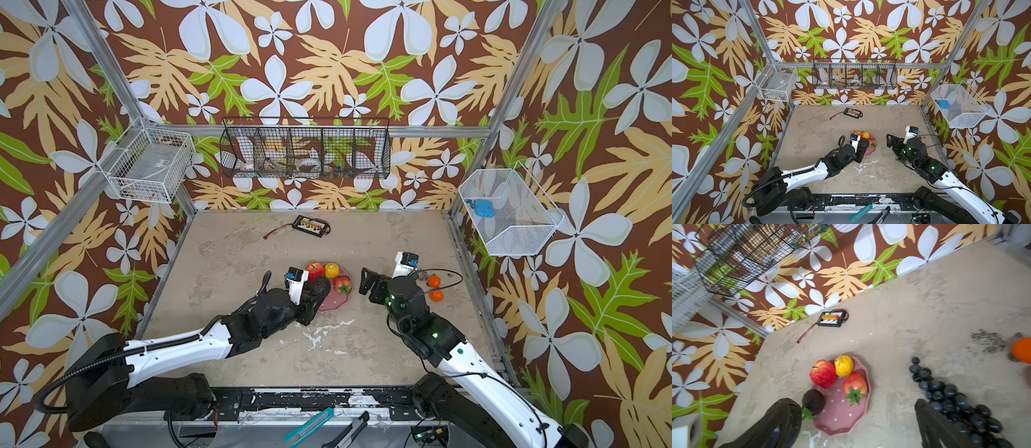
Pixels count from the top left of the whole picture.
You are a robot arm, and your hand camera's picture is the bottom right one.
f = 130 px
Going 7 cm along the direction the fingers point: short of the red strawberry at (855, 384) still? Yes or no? yes
